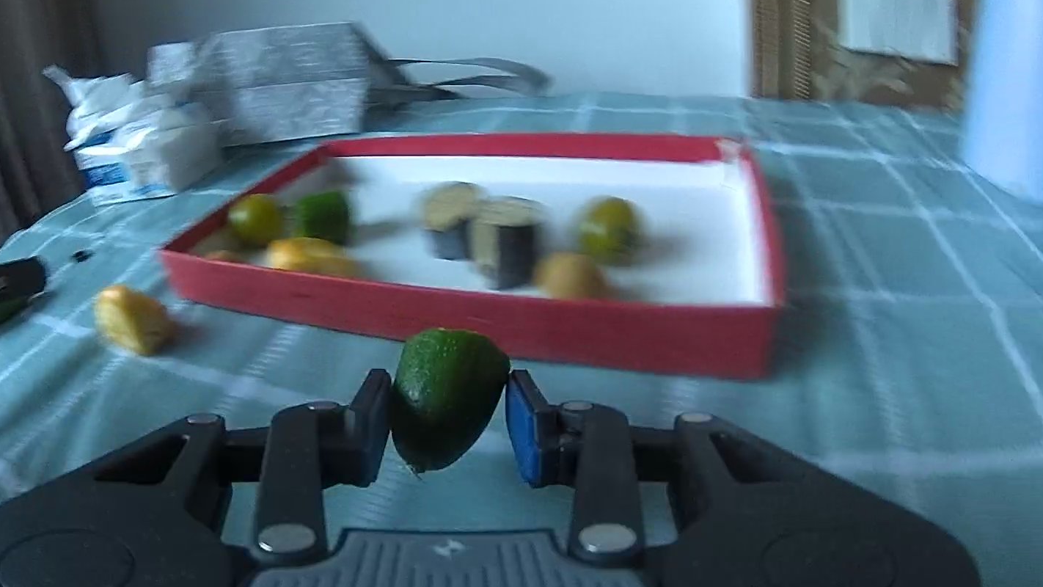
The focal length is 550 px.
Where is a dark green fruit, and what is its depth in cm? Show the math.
Location: (443, 398)
Opposite edges: (392, 387), (491, 416)
Size in pixels = √((491 − 392)² + (416 − 387)²) = 103 px
Actual size ≈ 2.4 cm
Depth = focal length × actual size / size in pixels = 550 × 2.4 / 103 = 12.8 cm
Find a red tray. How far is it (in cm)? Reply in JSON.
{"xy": [467, 314], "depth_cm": 21.4}
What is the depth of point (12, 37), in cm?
73.6
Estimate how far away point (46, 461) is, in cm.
18.8
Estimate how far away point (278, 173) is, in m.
0.386
